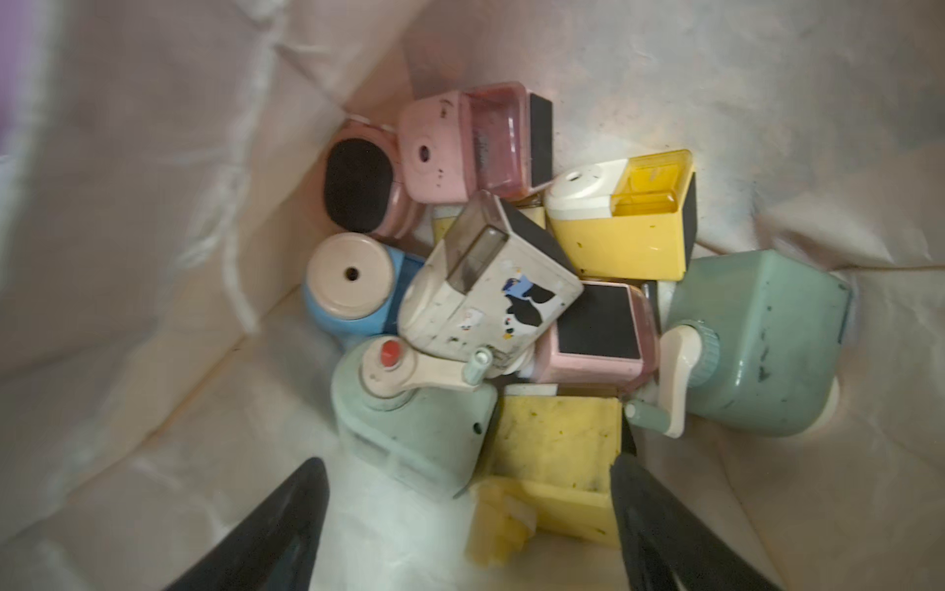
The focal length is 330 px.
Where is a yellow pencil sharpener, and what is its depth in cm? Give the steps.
Pixel: (618, 206)
Edges: (615, 160), (632, 278)
Apparent size = sqrt((632 - 615)**2 + (278 - 160)**2) = 119 px
True size ~ 6.9 cm
Depth = focal length * true size / apparent size = 330 * 6.9 / 119 = 19.1 cm
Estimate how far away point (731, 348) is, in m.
0.159
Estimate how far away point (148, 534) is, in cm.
11.1
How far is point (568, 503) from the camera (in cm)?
15.4
